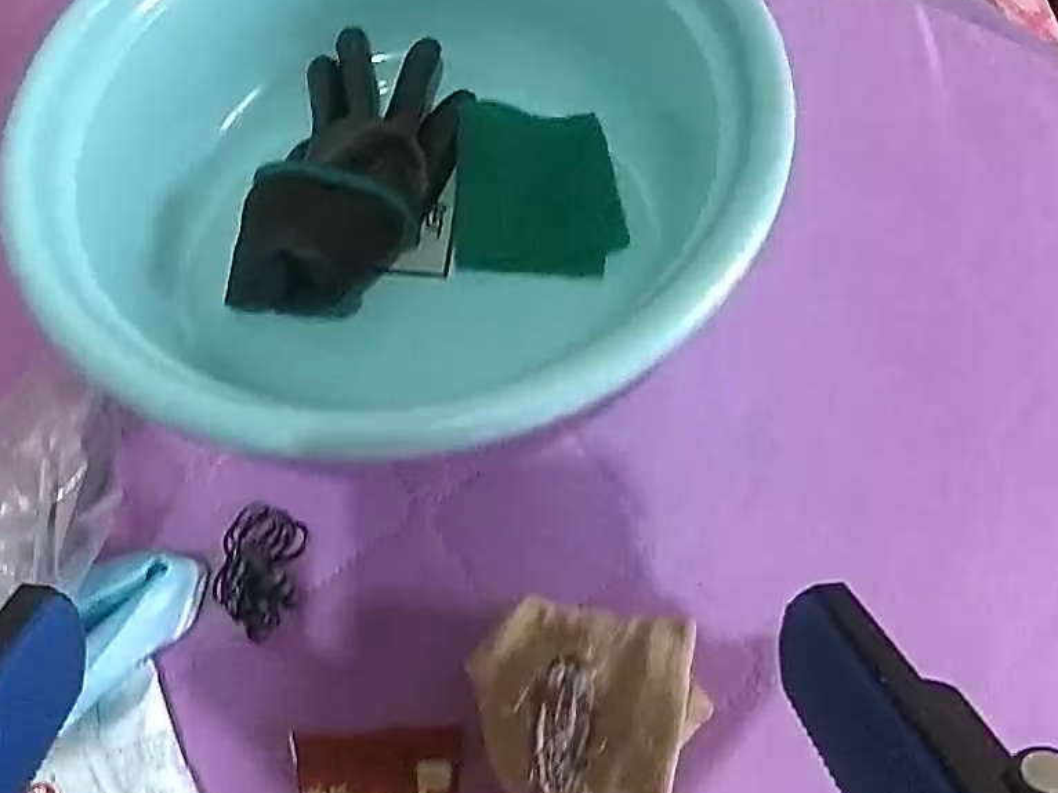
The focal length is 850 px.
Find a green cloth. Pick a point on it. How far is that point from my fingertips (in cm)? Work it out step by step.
Where the fingertips would meet: at (444, 580), depth ~ 12.9 cm
Green cloth: at (535, 189), depth ~ 33.5 cm
Forward = object depth - fingertip depth = 33.5 - 12.9 = 20.6 cm
Right of the fingertips ~ 3.8 cm
Down from the fingertips ~ -9.9 cm
Straight-line distance = sqrt(forward**2 + right**2 + down**2) = sqrt(20.6**2 + 3.8**2 + (-9.9)**2) = 23.2 cm
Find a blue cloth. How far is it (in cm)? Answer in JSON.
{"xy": [134, 590], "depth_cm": 25.6}
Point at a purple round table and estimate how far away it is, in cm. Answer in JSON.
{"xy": [935, 384], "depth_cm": 28.7}
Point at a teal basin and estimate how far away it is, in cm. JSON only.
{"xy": [68, 340], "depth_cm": 22.9}
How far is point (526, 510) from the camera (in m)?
0.291
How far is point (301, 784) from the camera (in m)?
0.251
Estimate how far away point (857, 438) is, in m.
0.283
